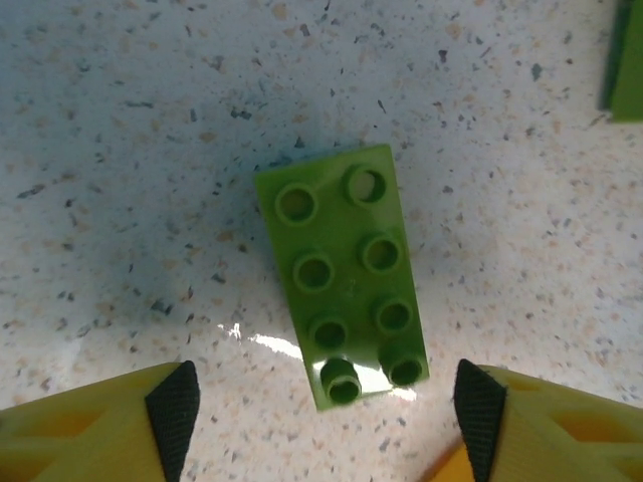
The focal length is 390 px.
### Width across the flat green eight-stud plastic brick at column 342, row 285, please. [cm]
3.1 centimetres

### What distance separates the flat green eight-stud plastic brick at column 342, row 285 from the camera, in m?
0.094 metres

